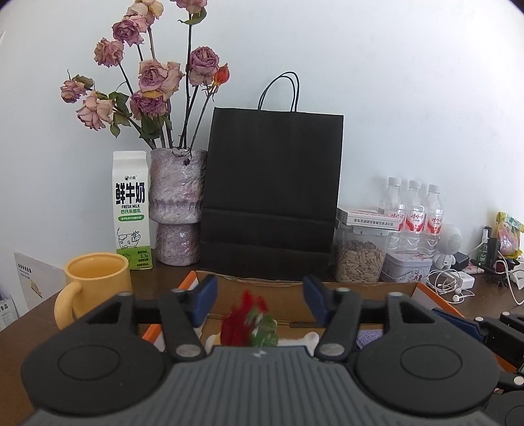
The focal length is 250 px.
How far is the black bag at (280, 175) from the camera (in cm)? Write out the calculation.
Actual span ≈ 24.8 cm
Opposite edges: (206, 169), (338, 180)
Span in the image = sqrt((338 - 206)^2 + (180 - 169)^2) = 132 px
Distance from the camera = focal length * actual span / span in the image = 250 * 24.8 / 132 = 47.0 cm
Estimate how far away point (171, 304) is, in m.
0.086
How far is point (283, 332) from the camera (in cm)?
29.9
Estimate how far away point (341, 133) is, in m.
0.413
